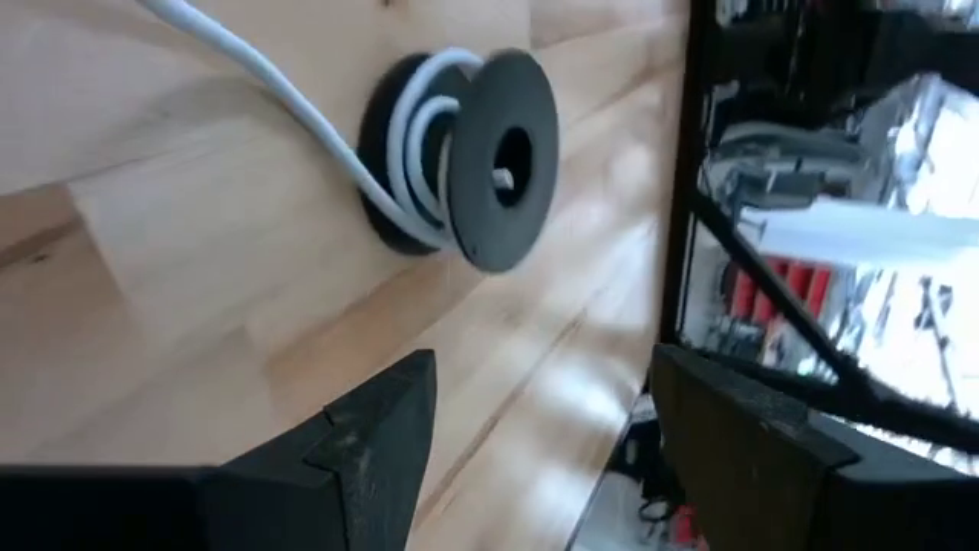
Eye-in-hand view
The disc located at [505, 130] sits 3.2 in from the gripper's fingertips.
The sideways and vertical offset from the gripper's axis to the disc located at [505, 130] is 0.2 in left and 1.8 in up.
